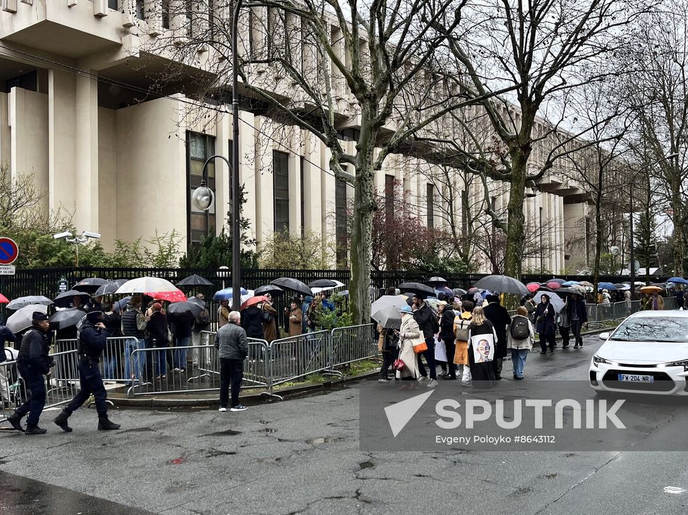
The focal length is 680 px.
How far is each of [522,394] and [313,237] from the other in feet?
88.3

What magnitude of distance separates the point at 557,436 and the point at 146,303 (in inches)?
457

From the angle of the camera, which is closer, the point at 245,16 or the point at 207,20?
the point at 207,20

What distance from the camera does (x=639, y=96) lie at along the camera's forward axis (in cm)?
3056

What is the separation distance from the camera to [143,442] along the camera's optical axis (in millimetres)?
8539

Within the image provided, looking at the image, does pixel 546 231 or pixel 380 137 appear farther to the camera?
pixel 546 231

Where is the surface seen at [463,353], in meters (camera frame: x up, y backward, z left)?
(-1.75, -12.45, -2.16)

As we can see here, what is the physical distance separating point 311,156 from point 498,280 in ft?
91.6

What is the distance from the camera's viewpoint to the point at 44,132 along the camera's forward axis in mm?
35359

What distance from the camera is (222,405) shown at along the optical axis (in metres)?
10.9

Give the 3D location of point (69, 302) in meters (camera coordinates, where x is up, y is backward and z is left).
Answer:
(-1.02, -15.37, 6.25)

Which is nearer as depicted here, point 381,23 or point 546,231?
point 381,23

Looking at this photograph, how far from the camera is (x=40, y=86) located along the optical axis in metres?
35.2

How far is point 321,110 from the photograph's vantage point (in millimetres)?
17351

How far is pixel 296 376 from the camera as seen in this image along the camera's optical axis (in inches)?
510

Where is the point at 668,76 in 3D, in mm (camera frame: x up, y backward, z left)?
(9038, -34363, -16110)

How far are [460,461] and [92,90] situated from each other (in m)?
31.7

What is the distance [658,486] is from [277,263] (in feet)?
91.2

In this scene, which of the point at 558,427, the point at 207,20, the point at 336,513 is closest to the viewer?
the point at 336,513

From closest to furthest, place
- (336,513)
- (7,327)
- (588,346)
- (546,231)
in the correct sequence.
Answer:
(336,513), (7,327), (588,346), (546,231)

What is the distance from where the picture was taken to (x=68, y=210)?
33.7 meters

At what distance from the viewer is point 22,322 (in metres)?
11.5

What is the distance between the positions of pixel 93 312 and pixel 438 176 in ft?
118
